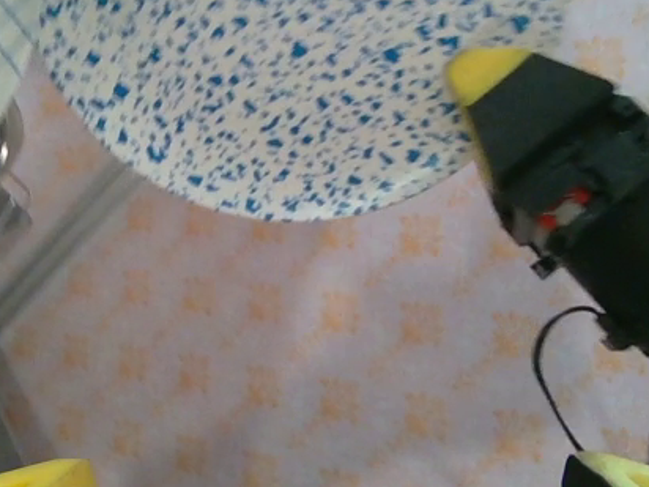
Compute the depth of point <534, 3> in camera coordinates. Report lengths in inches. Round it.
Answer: Depth: 11in.
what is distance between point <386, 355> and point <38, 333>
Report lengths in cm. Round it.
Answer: Roughly 50cm.
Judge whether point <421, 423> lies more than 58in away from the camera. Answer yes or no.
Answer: no
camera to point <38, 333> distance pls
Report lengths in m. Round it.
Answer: Depth: 0.85m.
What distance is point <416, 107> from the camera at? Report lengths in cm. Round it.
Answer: Point <416, 107> sits about 29cm away.
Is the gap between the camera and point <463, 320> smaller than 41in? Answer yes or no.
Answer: yes
